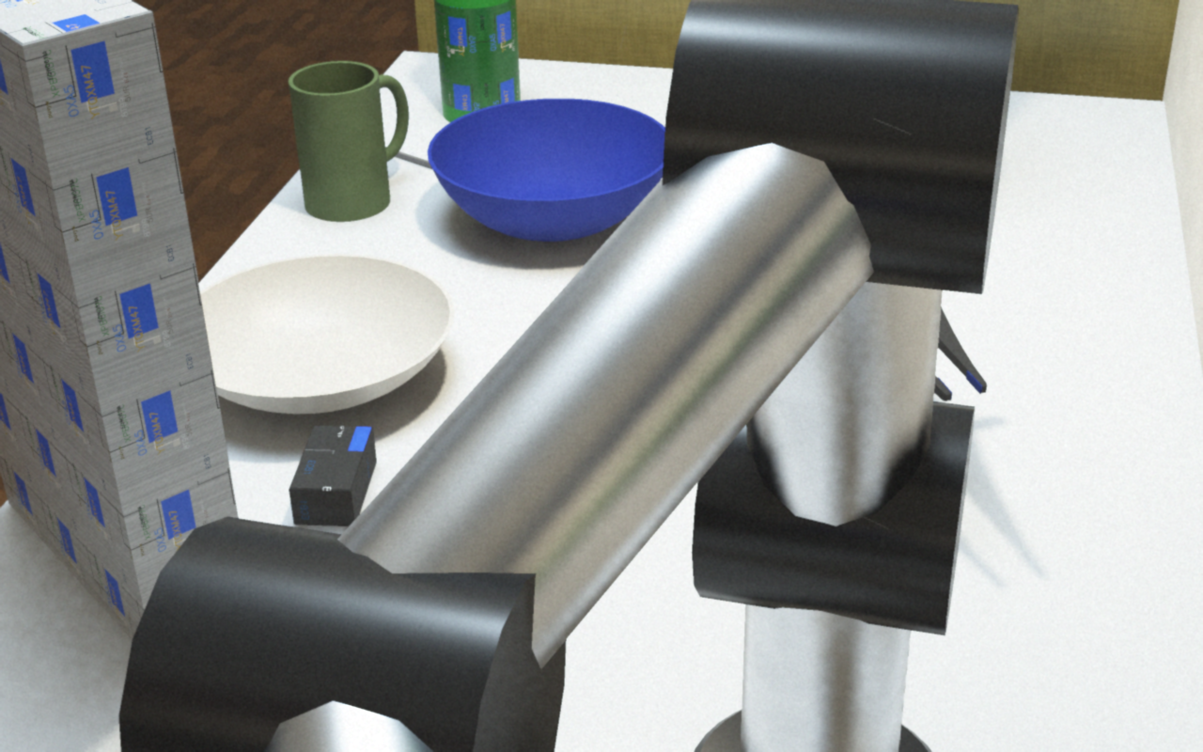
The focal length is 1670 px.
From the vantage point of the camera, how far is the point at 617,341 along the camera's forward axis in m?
0.46

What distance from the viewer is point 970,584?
2.903ft

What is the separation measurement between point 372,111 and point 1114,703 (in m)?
0.69

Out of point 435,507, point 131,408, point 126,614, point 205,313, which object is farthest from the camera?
point 205,313

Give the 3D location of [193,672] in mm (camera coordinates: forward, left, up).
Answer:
(423, 103, -75)

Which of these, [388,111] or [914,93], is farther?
[388,111]

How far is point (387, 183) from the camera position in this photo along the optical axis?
1.28m

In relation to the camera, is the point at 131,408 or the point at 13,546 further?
the point at 13,546

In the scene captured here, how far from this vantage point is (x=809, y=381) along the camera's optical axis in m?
0.55

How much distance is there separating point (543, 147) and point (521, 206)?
16.0cm

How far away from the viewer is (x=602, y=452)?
448 millimetres

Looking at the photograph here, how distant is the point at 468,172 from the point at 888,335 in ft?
2.56

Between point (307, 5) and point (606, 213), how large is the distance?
2884 millimetres

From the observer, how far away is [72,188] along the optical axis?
27.81 inches

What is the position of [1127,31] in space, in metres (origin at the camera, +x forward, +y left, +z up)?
(1.470, -0.463, 0.303)

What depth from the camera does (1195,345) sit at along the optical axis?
108.5cm

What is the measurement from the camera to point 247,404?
1002 mm
